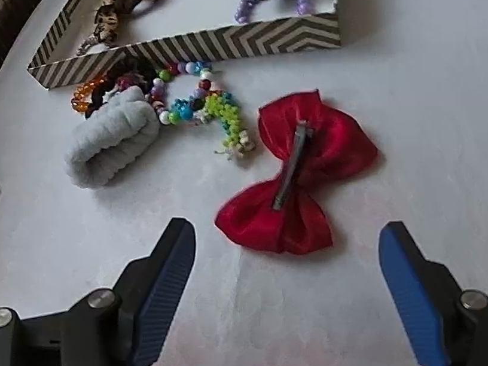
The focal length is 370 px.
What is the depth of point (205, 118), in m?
0.260
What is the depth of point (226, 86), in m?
0.278
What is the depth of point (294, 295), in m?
0.186
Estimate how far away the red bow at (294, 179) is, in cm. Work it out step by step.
True size: about 9.4 cm
Edges: (259, 249), (331, 107)
Size in pixels = sqrt((331 - 259)^2 + (249 - 107)^2) = 159 px
Distance = focal length * true size / size in pixels = 370 * 9.4 / 159 = 21.9 cm
